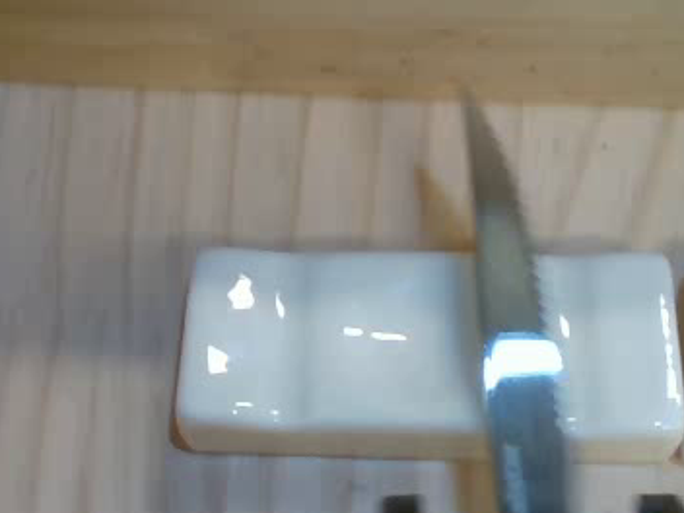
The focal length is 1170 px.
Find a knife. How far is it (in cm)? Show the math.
Location: (521, 354)
Opposite edges: (489, 422), (556, 417)
Size in the image = √((556 − 489)² + (422 − 417)²) = 67 px
Real size ≈ 1.4 cm
Depth = focal length × real size / size in the image = 1170 × 1.4 / 67 = 24.4 cm
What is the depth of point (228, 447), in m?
0.262
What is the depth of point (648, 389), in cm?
24.9
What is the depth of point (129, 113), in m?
0.292
